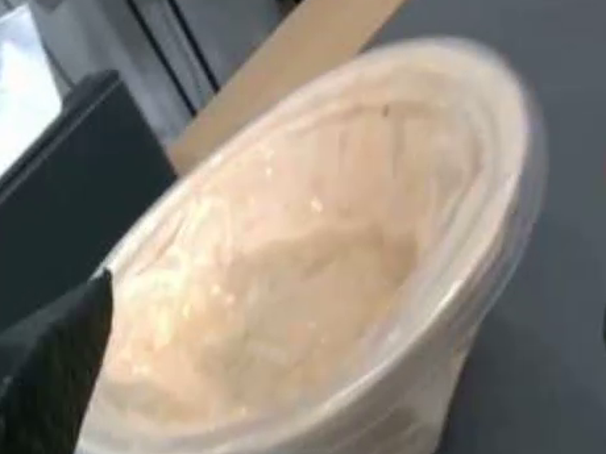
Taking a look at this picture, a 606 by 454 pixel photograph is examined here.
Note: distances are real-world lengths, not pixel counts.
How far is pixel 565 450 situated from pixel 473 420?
0.110ft

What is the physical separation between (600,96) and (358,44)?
272mm

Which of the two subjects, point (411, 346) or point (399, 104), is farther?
point (399, 104)

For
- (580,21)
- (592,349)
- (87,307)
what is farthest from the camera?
(580,21)

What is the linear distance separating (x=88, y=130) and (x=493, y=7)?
0.980 ft

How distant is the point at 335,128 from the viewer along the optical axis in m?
0.264

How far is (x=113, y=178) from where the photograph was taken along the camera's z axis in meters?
0.510

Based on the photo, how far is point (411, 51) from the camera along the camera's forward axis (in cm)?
22.6

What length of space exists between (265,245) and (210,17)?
2.843 metres

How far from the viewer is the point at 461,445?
0.681ft

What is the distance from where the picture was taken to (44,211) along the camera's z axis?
1.593 feet

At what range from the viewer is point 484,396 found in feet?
0.708

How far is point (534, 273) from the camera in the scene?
0.791 ft

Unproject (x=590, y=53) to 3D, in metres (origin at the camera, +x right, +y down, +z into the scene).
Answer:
(0.141, -0.064, 0.321)

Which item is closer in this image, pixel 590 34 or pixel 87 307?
pixel 87 307

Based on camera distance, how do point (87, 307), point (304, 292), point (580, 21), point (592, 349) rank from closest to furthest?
1. point (87, 307)
2. point (592, 349)
3. point (304, 292)
4. point (580, 21)

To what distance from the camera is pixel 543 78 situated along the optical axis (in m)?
0.330

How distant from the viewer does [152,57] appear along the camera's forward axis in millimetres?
2831

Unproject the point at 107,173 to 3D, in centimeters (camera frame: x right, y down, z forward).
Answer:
(-15.2, -3.1, 50.7)

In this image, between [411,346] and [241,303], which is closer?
[411,346]

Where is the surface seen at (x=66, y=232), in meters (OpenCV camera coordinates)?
(-0.181, 0.003, 0.495)

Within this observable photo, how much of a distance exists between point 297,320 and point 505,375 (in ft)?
0.269

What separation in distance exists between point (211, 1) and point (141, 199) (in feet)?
8.557
